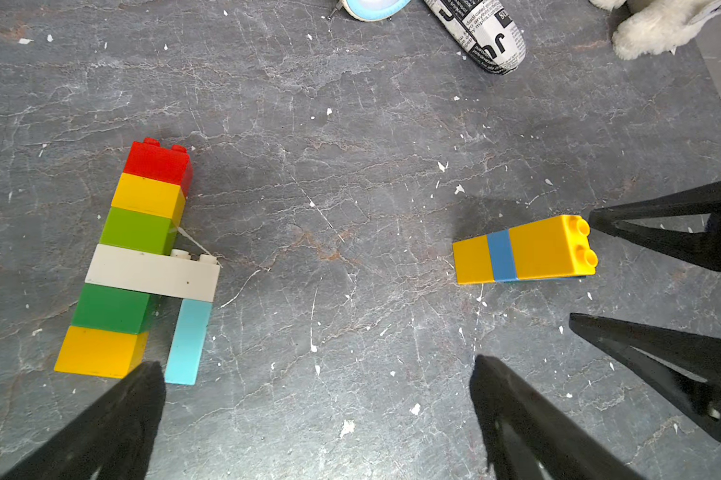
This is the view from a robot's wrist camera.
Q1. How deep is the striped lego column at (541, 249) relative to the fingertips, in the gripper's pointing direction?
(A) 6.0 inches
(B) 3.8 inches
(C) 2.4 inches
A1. B

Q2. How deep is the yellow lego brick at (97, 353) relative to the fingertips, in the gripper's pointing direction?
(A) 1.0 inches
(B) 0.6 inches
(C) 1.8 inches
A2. C

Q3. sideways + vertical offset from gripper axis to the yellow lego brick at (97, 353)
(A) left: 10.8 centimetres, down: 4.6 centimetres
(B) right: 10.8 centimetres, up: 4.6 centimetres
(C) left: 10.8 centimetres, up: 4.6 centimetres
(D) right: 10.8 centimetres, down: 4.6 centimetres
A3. A

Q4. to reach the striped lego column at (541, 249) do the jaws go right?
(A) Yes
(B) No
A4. A

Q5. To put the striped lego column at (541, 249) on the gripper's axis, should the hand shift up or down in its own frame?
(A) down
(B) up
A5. A

